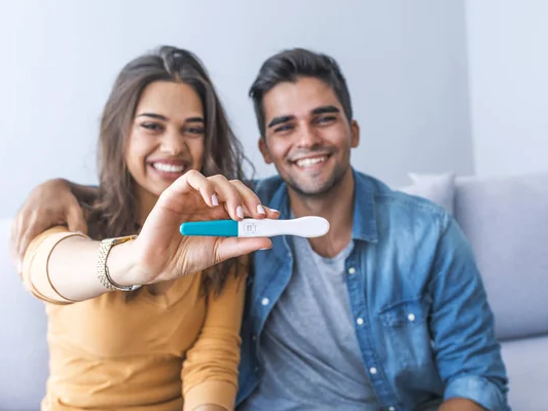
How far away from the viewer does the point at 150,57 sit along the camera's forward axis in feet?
3.68

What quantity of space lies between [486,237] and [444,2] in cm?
95

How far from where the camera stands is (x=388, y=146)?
1.96 meters

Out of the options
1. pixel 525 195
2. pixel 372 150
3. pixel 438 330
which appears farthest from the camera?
pixel 372 150

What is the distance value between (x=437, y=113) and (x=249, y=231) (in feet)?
4.83

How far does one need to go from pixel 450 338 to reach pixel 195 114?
0.62 metres

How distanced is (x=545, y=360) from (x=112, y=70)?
1.32 meters

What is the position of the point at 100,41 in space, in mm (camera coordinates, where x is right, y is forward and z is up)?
(-469, 1599, 443)

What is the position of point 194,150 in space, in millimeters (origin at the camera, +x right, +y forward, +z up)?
(-144, 1076, 100)

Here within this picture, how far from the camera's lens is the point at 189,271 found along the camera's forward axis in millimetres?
796

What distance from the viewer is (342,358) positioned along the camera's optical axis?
1.10 meters

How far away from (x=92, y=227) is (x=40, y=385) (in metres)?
0.39

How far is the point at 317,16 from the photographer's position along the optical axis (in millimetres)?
1838

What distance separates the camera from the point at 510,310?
4.77ft

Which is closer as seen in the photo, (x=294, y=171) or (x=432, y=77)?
(x=294, y=171)

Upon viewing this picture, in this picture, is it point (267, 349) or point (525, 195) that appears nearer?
point (267, 349)

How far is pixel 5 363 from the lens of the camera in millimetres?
1205

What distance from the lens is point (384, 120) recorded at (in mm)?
1945

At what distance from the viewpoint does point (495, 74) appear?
2.00 metres

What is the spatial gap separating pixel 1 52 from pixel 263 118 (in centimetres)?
78

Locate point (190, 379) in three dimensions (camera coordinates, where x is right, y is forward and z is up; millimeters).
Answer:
(-142, 1009, -298)

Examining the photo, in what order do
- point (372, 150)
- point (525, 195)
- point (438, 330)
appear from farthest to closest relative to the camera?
1. point (372, 150)
2. point (525, 195)
3. point (438, 330)

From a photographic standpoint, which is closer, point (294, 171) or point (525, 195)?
point (294, 171)
